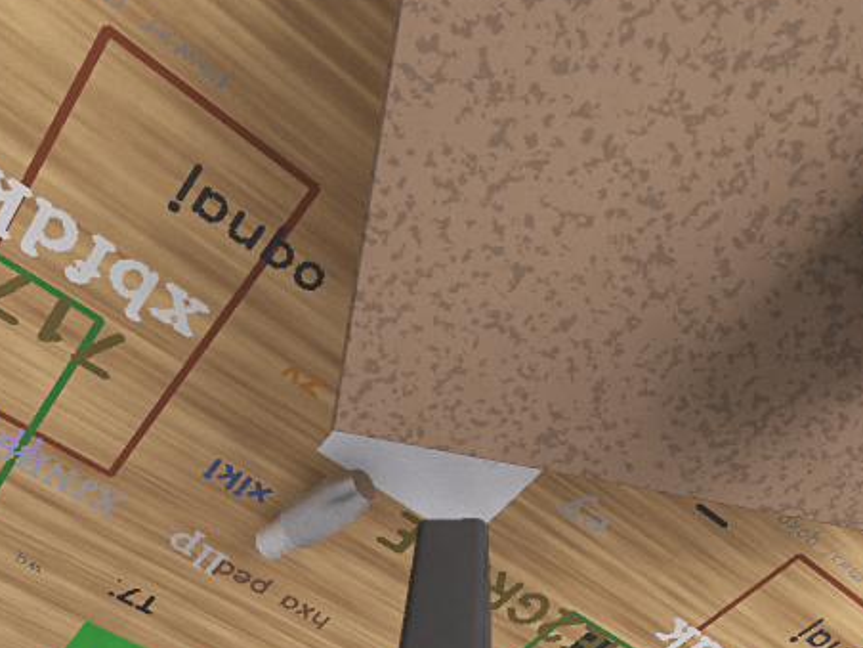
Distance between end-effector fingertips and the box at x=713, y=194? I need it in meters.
0.105 metres
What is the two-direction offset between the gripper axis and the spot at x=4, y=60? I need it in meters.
0.061 metres to the left, 0.069 metres up
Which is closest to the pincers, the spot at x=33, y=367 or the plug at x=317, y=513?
The plug at x=317, y=513
